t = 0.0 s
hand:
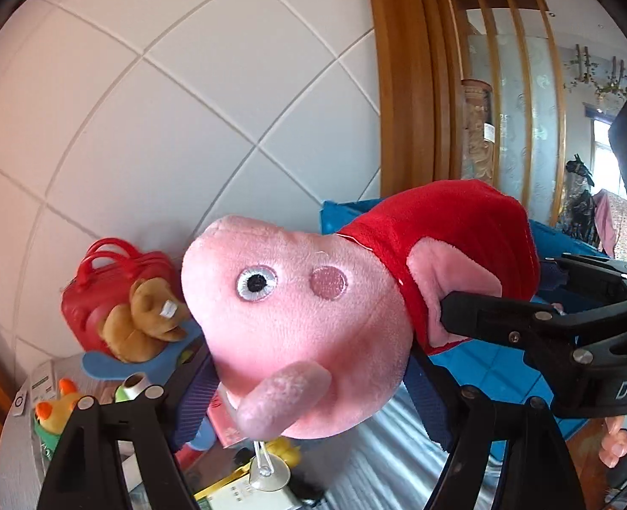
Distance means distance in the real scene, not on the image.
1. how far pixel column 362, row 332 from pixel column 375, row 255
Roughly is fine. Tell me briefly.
That's roughly 35 millimetres.
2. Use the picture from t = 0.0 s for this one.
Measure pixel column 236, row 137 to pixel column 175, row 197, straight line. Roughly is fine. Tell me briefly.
About 218 millimetres, straight-line.
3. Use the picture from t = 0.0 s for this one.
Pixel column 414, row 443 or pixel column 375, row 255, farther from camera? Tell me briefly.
Pixel column 414, row 443, it's more distant.
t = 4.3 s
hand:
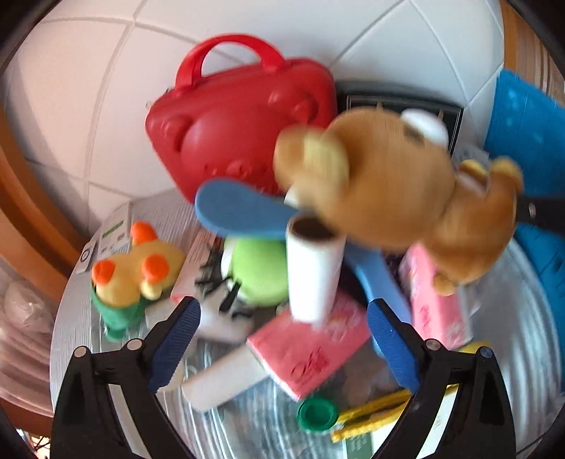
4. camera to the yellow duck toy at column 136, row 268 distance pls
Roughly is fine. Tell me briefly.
Around 257 millimetres.
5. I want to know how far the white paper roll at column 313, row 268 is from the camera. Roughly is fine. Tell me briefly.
161 millimetres, roughly.
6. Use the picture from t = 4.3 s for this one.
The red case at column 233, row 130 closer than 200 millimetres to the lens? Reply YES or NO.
NO.
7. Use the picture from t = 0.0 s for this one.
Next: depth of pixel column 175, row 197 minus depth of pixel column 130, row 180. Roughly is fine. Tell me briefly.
Pixel column 175, row 197 is 88 millimetres farther back.
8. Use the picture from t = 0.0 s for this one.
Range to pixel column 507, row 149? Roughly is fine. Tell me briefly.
1123 millimetres from the camera.
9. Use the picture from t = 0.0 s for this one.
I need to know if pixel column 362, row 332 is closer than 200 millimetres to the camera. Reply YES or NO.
YES.
